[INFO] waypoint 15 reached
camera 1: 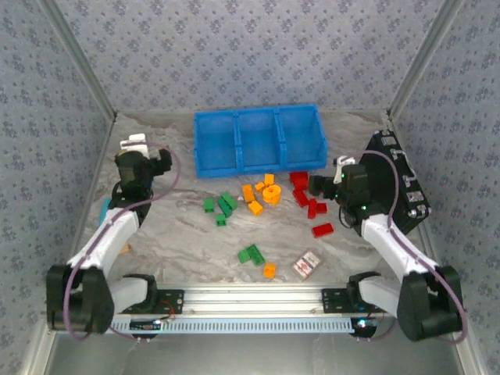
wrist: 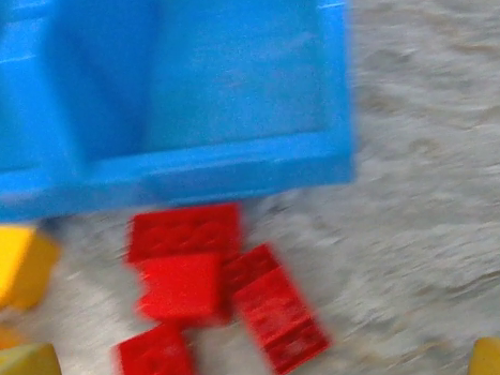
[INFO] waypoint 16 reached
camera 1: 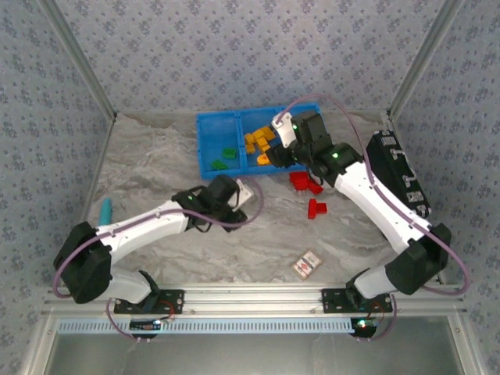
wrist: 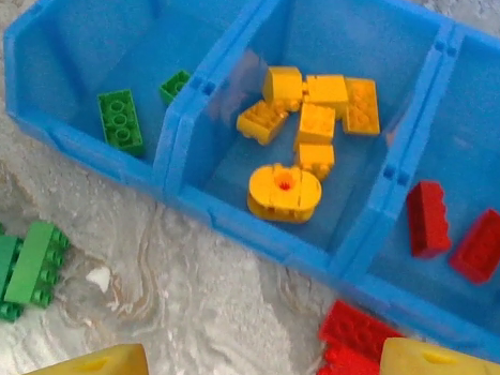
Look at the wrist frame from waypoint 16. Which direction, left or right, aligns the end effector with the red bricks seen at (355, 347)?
Right, that's it.

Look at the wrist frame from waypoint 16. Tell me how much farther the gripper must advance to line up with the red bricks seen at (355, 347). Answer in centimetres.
Roughly 17.8 centimeters ahead of the tips.

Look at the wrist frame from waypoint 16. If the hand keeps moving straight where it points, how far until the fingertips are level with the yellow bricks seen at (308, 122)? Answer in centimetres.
31.2 centimeters in the pointing direction.

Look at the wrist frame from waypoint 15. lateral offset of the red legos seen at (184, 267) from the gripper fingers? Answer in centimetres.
Roughly 4.0 centimeters left.

